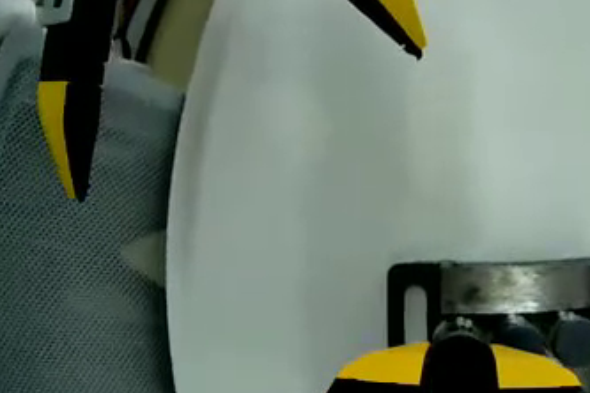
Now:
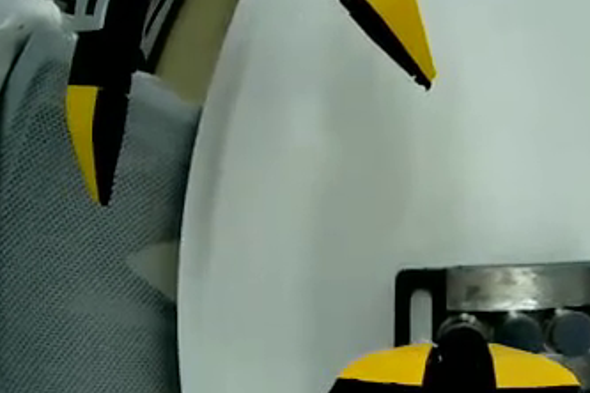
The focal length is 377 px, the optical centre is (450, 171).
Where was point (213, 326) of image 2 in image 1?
[203, 324]
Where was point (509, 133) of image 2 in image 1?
[508, 117]
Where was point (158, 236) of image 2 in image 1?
[145, 228]
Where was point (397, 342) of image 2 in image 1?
[392, 340]
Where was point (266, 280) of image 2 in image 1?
[255, 276]
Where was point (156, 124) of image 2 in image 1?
[136, 113]
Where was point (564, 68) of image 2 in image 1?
[567, 46]
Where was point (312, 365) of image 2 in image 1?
[309, 364]
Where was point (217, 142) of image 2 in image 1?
[200, 130]
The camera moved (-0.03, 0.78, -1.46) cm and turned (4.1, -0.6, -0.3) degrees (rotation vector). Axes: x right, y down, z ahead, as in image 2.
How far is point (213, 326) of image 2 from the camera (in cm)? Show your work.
Match in image 1: (203, 324)
Lens distortion: too large to triangulate
Estimated depth ≈ 19.7 cm
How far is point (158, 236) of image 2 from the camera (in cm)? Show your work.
Match in image 1: (145, 228)
Lens distortion: too large to triangulate
Estimated depth ≈ 21.8 cm
